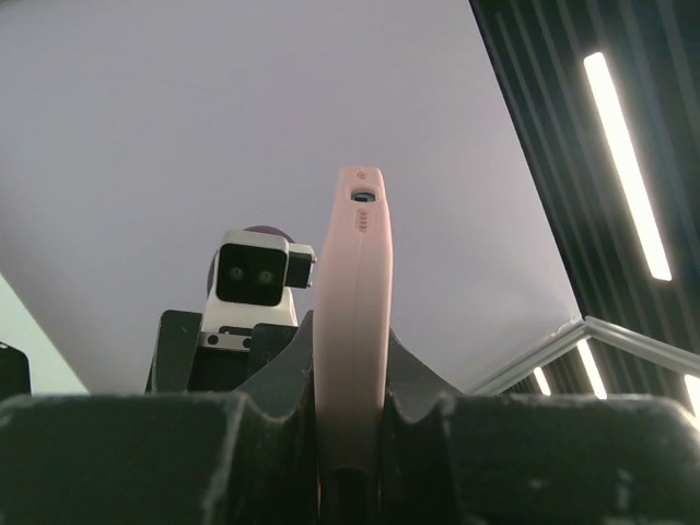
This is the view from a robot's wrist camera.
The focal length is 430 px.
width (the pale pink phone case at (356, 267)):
1.3 centimetres
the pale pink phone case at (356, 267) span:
7.0 centimetres
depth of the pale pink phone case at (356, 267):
7.7 centimetres
